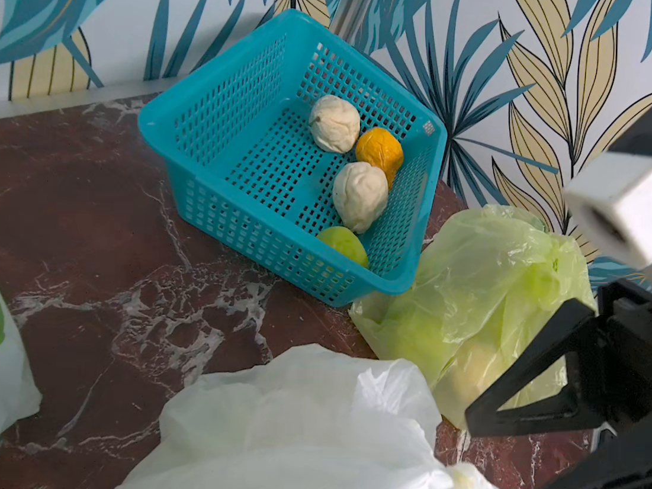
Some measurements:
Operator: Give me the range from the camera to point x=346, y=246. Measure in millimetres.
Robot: 419 millimetres
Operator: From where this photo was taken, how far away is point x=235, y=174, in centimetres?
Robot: 50.8 centimetres
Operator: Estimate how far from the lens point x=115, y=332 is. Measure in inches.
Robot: 14.0 inches
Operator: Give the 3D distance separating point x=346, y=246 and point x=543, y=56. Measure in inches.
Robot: 17.6 inches
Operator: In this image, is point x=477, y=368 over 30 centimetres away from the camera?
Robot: yes
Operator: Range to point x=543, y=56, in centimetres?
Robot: 58.6 centimetres
